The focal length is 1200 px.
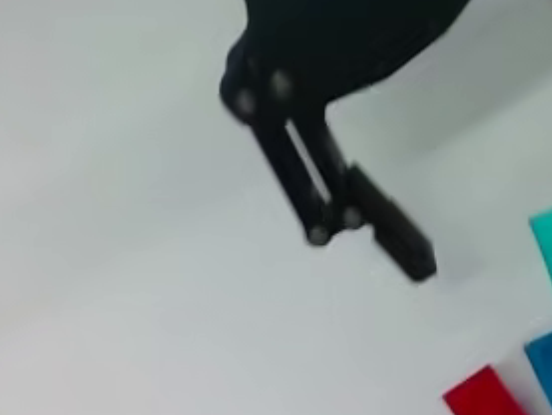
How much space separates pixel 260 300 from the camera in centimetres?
38.8

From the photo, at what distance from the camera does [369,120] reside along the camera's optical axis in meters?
0.41

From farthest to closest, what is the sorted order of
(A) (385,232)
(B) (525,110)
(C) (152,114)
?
(C) (152,114), (B) (525,110), (A) (385,232)

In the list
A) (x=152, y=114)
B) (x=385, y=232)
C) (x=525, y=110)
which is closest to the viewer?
(x=385, y=232)

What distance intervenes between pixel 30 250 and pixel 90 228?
0.03 metres

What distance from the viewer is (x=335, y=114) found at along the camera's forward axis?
0.42 m

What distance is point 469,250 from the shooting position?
361mm

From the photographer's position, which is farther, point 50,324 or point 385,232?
point 50,324

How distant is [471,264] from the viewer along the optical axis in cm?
35.8

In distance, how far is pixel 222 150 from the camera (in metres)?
0.44

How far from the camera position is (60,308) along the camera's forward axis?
1.402 feet

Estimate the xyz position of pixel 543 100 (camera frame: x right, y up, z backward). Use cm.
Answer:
(8.6, 3.4, -38.3)

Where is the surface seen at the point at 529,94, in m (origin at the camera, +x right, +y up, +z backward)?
(0.082, 0.037, -0.388)

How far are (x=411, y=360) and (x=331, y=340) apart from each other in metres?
0.03

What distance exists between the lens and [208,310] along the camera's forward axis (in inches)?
15.56

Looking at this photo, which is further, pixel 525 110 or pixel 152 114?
pixel 152 114

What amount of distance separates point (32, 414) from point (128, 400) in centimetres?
3.7

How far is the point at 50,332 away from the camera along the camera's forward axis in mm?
423

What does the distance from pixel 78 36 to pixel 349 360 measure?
233 millimetres

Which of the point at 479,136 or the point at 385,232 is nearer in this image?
the point at 385,232

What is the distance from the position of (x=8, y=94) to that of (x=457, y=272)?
245 mm

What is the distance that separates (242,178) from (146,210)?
39 millimetres

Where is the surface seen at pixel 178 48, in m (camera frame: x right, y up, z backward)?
(-0.040, 0.064, -0.489)
